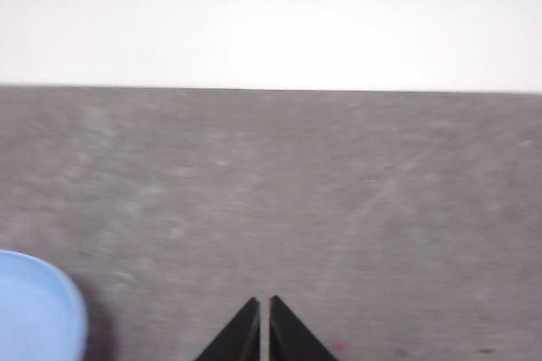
What's the along-axis gap between the gripper tips and the blue plate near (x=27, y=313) in cm? Format: JSON -> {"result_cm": 12.4}
Side offset from my fingertips to the blue plate in cm? Format: JSON Use signs: + is right. -> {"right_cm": -15.7}
